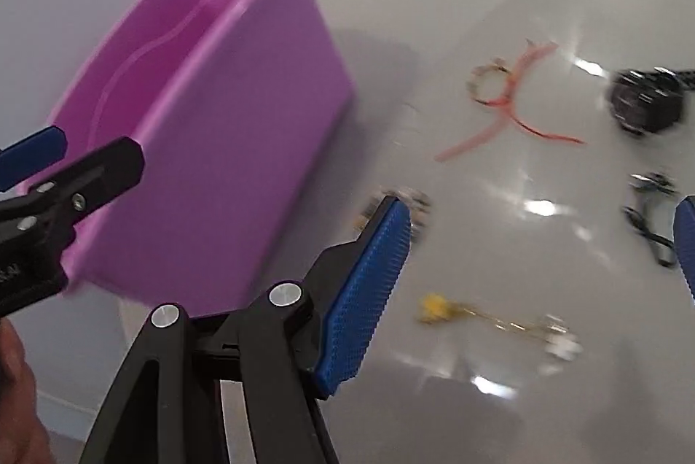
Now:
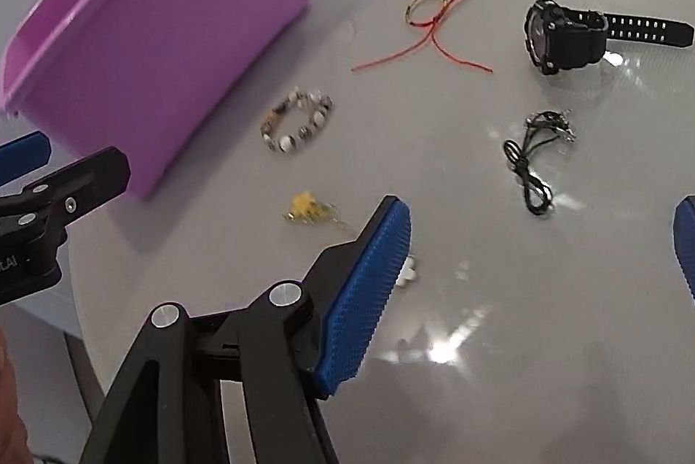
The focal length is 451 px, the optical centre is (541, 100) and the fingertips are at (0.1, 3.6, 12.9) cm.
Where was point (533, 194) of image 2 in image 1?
[663, 251]
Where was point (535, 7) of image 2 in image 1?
[621, 80]
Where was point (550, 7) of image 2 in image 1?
[636, 78]
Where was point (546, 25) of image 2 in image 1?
[638, 97]
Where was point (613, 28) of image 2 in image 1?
[684, 84]
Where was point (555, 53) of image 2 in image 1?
[652, 122]
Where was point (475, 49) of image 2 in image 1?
[556, 121]
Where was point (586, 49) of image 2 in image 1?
[674, 111]
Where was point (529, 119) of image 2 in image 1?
[635, 183]
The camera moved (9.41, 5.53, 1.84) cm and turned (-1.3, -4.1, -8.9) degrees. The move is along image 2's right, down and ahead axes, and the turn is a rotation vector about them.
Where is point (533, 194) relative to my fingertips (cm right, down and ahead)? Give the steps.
Match in image 1: (663, 251)
Lens distortion: small
With the camera's turn undone = (663, 251) rotated by (1.3, 4.1, 8.9) degrees = (673, 262)
Disparity in x = 673 - 533 = 140 px
Pixels from centre = 673 - 541 = 132 px
Depth = (focal length * move right - pixels from centre * move ahead) / disparity = (451 * 9.41 - 132 * 1.84) / 140 = (4243.91 - 242.88) / 140 = 4001.03 / 140 = 28.6 cm
Right of the camera = (x - centre x) * depth / focal length = (533 - 541) * 28.6 / 451 = -0.5 cm
Down from the camera = (y - centre y) * depth / focal length = (194 - 100) * 28.6 / 451 = 6.0 cm
From the fingertips = (right, down, depth) - fingertips = (-0.5, 6.0, 28.6) - (0.1, 3.6, 12.9) = (-0.6, 2.4, 15.7) cm
Would closing now pinch that exact spot? no
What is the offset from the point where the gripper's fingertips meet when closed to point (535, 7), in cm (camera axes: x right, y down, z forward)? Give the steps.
Match in image 1: (621, 80)
Lens distortion: small
With the camera's turn undone = (621, 80) rotated by (1.3, 4.1, 8.9) degrees = (658, 85)
Disparity in x = 658 - 535 = 123 px
Pixels from centre = 658 - 541 = 117 px
Depth = (focal length * move right - pixels from centre * move ahead) / disparity = (451 * 9.41 - 117 * 1.84) / 123 = (4243.91 - 215.28) / 123 = 4028.63 / 123 = 32.8 cm
Right of the camera = (x - centre x) * depth / focal length = (535 - 541) * 32.8 / 451 = -0.4 cm
Down from the camera = (y - centre y) * depth / focal length = (7 - 100) * 32.8 / 451 = -6.8 cm
From the fingertips = (right, down, depth) - fingertips = (-0.4, -6.8, 32.8) - (0.1, 3.6, 12.9) = (-0.5, -10.4, 19.9) cm
Would closing now pinch that exact spot? no
